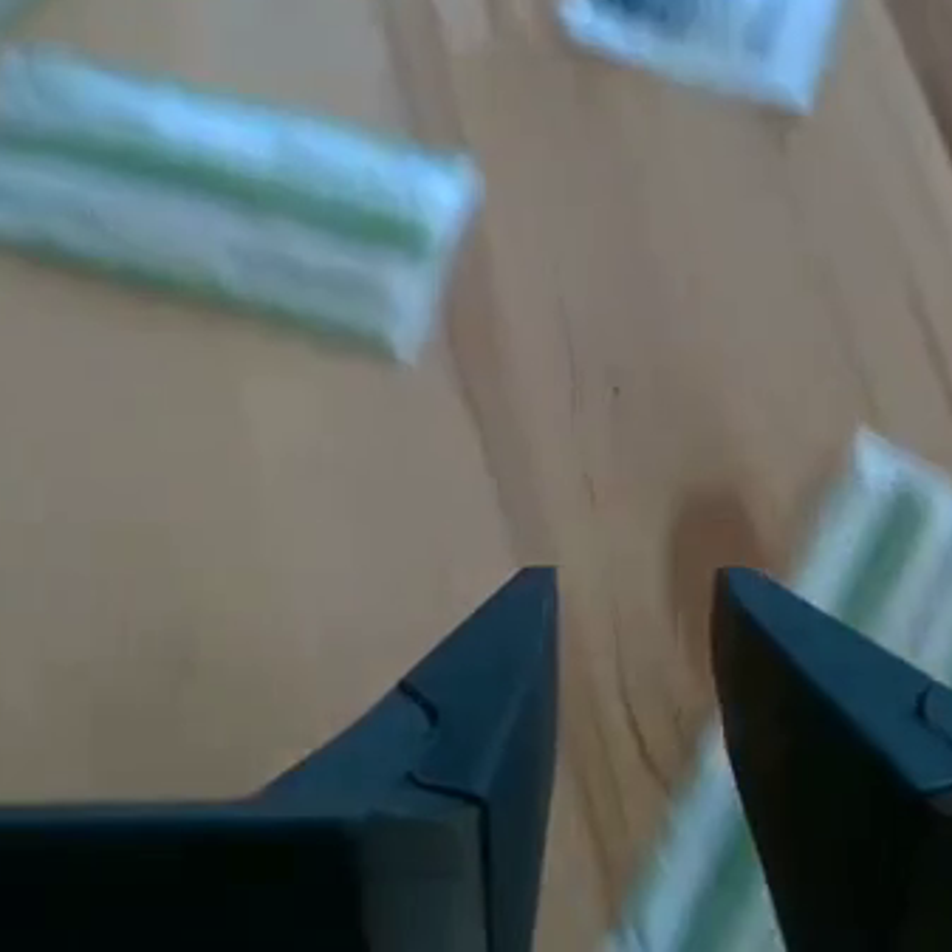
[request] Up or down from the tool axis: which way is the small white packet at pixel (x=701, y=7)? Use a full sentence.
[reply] For pointing at the small white packet at pixel (x=701, y=7), the required vertical shift in the gripper's frame is up.
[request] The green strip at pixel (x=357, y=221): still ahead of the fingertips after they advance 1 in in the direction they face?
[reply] yes
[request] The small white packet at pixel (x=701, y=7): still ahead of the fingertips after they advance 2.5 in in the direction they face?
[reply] yes
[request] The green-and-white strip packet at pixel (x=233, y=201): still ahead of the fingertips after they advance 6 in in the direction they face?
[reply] no
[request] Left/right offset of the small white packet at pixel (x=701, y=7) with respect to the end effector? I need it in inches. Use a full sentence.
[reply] Centering the tool tip on the small white packet at pixel (x=701, y=7) calls for a sideways translation of 0.7 in to the right.
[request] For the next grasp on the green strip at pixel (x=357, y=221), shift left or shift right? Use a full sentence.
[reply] Horizontally, the green strip at pixel (x=357, y=221) is offset from the gripper to the left.
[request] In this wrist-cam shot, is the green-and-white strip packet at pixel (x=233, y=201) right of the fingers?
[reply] no
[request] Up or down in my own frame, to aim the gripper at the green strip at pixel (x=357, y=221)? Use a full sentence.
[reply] To aim directly at the green strip at pixel (x=357, y=221), the end effector must shift, in its own frame, up.
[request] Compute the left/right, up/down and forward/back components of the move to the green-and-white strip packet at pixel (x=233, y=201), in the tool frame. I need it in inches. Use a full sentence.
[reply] The fingertips will meet the green-and-white strip packet at pixel (x=233, y=201) after a gripper-frame move of 2.7 in to the left, 1.6 in up and 2.7 in forward.
